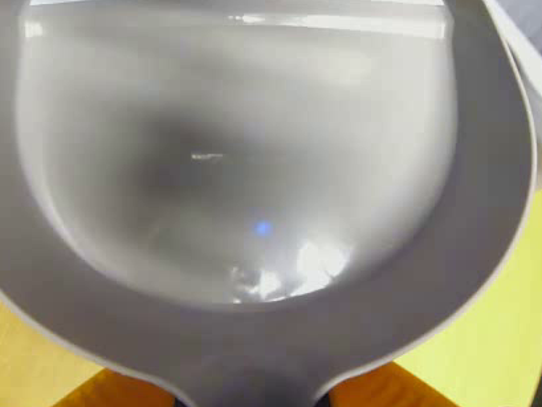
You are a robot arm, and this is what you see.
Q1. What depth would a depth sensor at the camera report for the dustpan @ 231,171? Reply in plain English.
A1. The z-distance from the camera to the dustpan @ 231,171 is 6.3 in.

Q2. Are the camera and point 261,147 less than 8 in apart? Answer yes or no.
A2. Yes

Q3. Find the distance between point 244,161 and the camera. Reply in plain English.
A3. The scene depth at point 244,161 is 6.4 in.

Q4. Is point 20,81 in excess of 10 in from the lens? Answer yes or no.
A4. No

